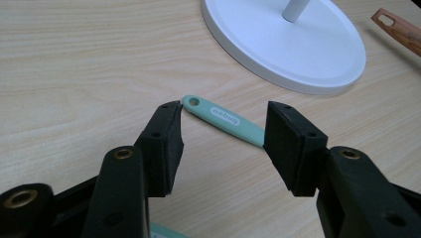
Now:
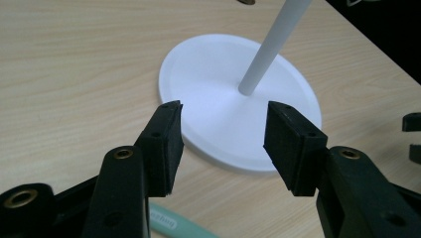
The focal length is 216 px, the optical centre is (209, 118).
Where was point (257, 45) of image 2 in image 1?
out of view
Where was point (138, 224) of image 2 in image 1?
on the gripper
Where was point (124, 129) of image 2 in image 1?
[174, 40]
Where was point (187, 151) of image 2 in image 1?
[238, 65]
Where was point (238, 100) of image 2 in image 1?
[284, 26]
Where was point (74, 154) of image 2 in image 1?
[129, 56]
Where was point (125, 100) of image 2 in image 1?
[172, 16]
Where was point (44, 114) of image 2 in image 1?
[93, 19]
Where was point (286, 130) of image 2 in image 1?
on the gripper
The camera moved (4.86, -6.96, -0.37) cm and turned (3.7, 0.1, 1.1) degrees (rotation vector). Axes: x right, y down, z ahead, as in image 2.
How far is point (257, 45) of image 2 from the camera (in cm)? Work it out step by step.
Match in image 1: out of view, so can't triangulate
Estimated depth ≈ 32.2 cm
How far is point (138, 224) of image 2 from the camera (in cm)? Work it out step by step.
Match in image 1: it moves with the camera, so can't triangulate
Estimated depth ≈ 4.8 cm
